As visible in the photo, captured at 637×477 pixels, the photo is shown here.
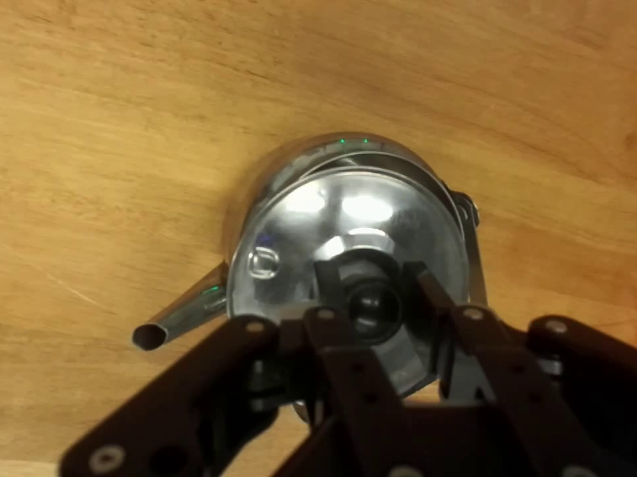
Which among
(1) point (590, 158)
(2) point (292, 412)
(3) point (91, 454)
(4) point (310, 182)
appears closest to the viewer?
(3) point (91, 454)

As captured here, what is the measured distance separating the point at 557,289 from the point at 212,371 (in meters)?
0.300

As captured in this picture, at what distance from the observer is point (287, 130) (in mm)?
268

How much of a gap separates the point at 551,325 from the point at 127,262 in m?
0.206

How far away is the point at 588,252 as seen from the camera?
341mm

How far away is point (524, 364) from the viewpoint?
0.102 metres

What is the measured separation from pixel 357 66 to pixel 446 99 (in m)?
0.058

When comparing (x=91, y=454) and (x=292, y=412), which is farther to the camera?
(x=292, y=412)

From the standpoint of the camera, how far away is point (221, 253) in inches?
10.59

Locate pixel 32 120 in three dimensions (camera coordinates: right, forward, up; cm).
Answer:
(-14.0, 23.0, 5.8)

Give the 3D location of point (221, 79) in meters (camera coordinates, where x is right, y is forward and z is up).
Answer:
(-0.051, 0.253, 0.083)

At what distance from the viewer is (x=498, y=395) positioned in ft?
0.303

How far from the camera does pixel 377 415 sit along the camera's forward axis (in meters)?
0.084

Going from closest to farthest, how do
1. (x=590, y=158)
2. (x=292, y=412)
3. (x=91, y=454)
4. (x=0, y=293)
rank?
(x=91, y=454)
(x=0, y=293)
(x=292, y=412)
(x=590, y=158)

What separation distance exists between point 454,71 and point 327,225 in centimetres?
16.6

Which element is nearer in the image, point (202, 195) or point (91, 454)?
point (91, 454)

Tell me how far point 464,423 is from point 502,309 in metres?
0.255

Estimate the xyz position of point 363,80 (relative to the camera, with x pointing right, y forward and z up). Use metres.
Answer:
(0.025, 0.275, 0.089)

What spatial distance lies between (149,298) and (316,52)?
0.162 m

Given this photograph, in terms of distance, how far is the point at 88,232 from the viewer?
9.72 inches

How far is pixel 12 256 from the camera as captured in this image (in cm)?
23.8

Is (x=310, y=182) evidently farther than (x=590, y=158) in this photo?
No

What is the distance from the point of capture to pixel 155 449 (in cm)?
8.1
